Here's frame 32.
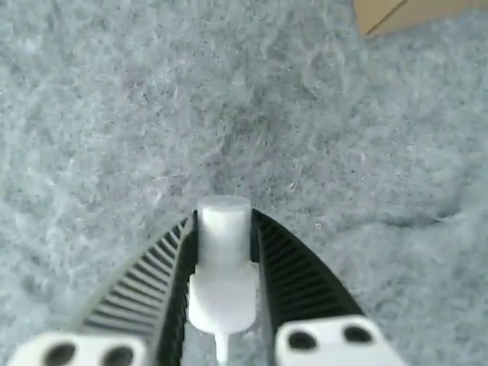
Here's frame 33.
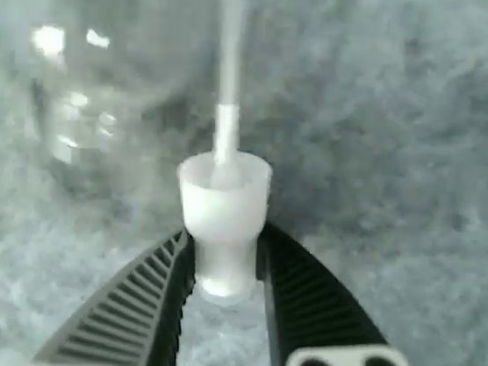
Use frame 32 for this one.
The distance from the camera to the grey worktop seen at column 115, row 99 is 16.8cm.
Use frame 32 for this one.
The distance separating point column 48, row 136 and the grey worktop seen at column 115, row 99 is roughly 3.8cm.
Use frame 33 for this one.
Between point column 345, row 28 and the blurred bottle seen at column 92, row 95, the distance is 7.0cm.
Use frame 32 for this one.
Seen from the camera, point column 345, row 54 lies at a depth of 16.3cm.
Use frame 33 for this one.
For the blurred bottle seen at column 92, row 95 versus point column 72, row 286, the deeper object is point column 72, row 286.
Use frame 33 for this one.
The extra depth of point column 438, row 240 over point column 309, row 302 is 2.6cm.
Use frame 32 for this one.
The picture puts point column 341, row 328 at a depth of 7.7cm.
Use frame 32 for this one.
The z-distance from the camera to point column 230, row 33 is 16.3cm.
